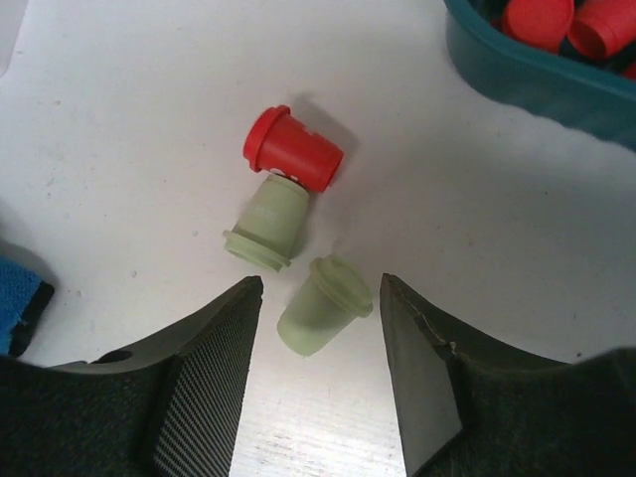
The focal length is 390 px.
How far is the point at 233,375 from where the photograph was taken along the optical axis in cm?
10.6

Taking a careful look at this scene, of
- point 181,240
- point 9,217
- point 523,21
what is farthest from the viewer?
point 9,217

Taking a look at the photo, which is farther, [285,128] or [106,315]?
[106,315]

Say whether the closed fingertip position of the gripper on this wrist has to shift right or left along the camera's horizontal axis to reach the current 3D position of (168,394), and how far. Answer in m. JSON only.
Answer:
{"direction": "left", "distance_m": 0.020}

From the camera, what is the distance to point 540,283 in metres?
0.183

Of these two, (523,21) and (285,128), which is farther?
(285,128)

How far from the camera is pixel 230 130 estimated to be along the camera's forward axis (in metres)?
0.222

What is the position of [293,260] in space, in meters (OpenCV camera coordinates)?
(-0.015, 0.011, 0.209)

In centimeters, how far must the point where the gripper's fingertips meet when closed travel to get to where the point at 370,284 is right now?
6.0

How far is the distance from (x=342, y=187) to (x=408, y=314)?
0.115 metres

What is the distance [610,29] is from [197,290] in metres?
0.232

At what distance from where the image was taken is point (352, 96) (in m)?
0.209

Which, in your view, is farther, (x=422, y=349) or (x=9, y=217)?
(x=9, y=217)

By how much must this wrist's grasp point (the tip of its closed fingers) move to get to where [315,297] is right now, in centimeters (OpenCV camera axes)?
(0.3, 0.7, 2.6)

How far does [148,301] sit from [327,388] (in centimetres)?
11.4

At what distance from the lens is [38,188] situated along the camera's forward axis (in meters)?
0.248

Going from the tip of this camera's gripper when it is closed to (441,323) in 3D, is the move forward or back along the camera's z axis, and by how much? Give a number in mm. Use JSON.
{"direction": "back", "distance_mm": 54}

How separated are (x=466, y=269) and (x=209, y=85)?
0.176 meters

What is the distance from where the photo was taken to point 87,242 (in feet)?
0.778

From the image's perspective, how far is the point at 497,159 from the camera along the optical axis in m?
0.191

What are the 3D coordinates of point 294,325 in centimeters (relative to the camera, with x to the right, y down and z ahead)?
(-1.2, 3.9, 18.0)

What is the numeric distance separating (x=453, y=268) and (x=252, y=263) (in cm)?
10.2

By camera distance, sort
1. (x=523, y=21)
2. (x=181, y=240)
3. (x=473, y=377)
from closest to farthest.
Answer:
(x=473, y=377)
(x=523, y=21)
(x=181, y=240)

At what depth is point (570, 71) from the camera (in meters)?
0.129

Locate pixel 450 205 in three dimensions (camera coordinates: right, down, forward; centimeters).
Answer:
(6.5, -1.8, 19.4)

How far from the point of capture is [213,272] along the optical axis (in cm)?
21.8
